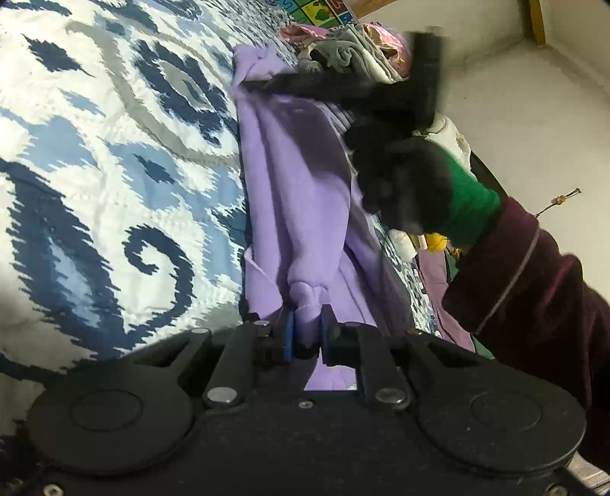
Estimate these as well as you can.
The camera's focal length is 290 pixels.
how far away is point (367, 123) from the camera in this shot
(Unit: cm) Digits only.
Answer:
21.0
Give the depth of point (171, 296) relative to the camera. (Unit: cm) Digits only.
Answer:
10.1
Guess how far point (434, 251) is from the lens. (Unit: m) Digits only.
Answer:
0.623
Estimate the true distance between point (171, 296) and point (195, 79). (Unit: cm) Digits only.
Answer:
17.1
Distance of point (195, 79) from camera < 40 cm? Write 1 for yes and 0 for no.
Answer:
1
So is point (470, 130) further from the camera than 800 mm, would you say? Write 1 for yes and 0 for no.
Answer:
1
